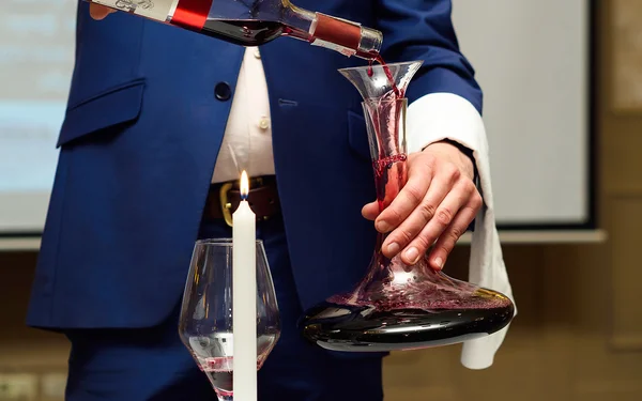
The glass decanter seen at (392, 280) width, in metres?
=> roughly 0.20 meters
How long is the belt buckle at its longest point, in metres?
=> roughly 0.05 meters
Need the decanter base's length. In metres, please.
=> roughly 0.19 meters
Who is nearer to the camera, the belt buckle or the glass decanter seen at (392, 280)?
=> the glass decanter
